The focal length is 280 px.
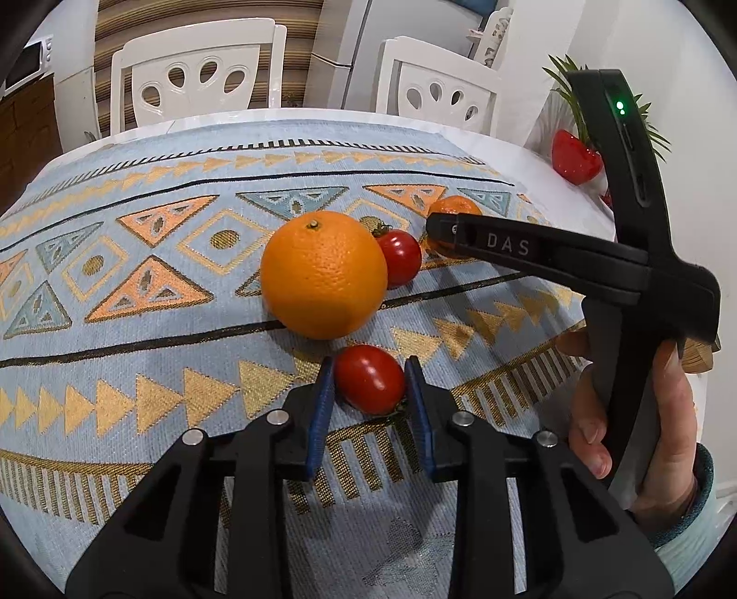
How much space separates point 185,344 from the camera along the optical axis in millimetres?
117

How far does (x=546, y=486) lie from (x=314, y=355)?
111mm

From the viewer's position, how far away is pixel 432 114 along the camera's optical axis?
0.56 m

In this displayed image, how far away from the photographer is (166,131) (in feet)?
0.89

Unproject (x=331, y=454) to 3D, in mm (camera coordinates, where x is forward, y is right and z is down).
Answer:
(105, -15, 66)

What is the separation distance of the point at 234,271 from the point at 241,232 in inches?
1.26

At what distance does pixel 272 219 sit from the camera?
0.590ft

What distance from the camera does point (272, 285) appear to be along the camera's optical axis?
0.11m

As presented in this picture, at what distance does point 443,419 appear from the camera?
0.267 ft

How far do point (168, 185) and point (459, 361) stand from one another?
246 mm

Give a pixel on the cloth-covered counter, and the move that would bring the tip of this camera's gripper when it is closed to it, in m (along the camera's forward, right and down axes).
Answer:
(138,369), offset (-0.029, -0.111, 0.001)

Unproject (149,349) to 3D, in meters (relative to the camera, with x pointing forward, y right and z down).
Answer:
(0.109, -0.109, 0.027)

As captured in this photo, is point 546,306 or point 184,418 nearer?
point 184,418

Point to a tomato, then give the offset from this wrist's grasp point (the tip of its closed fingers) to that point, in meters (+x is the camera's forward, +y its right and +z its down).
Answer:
(370,379), offset (-0.021, 0.001, -0.001)

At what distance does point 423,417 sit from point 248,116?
1.390ft

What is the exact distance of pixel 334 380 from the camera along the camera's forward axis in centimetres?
11.7

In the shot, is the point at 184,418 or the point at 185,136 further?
the point at 185,136

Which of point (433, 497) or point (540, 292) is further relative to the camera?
point (540, 292)

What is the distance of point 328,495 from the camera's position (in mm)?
94
